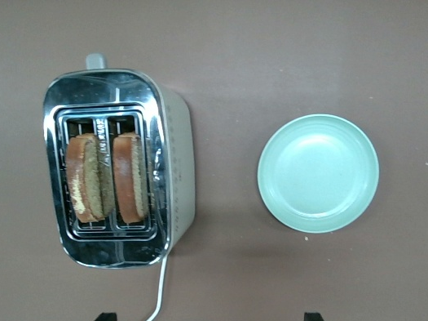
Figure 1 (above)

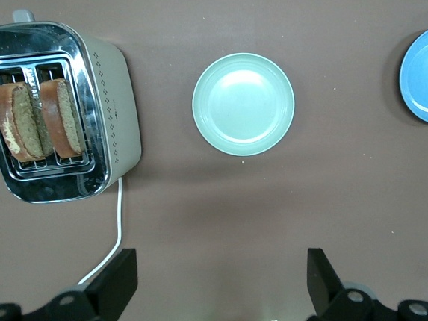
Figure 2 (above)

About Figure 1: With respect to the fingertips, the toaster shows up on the left side of the frame.
